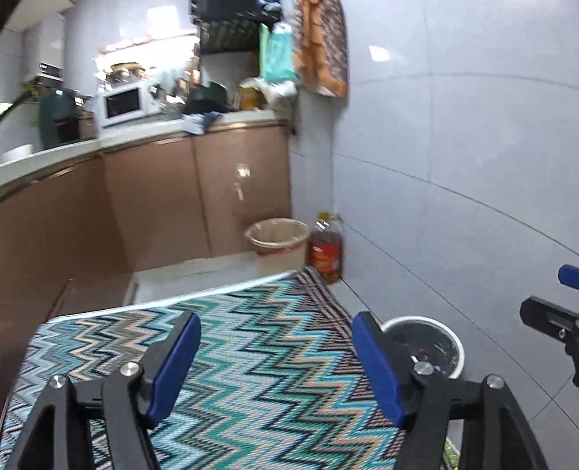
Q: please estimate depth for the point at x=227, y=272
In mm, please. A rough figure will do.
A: about 1399 millimeters
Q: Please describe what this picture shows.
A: The picture shows a kitchen with a patterned table in the foreground, brown cabinets beneath a cluttered counter, grey tiled walls, and black and blue gripper parts at the edges of the view.
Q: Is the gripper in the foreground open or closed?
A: The gripper is open.
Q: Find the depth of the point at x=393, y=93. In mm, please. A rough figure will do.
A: about 703 millimeters
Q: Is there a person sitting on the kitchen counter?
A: No, there is not.
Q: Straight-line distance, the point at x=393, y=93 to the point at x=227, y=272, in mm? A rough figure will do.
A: about 1149 millimeters
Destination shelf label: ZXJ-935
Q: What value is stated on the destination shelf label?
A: The destination shelf label states ZXJ-935.
